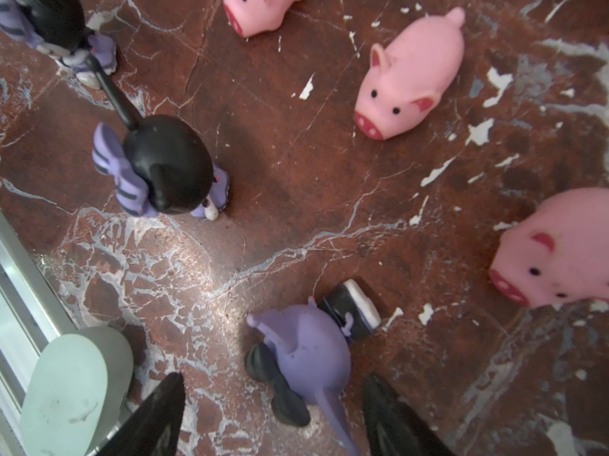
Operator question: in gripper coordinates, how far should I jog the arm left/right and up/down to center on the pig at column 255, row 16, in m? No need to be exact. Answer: You'd move 0.01 m left and 0.12 m up.
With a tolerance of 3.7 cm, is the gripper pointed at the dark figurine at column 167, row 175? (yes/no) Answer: No.
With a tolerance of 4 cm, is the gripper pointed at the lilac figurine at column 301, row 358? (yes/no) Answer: Yes.
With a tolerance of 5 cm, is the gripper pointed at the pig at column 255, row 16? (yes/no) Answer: No.
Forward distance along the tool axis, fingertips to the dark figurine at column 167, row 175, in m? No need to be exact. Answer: 0.03 m.
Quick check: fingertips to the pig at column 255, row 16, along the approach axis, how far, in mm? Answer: Around 97 mm to go.
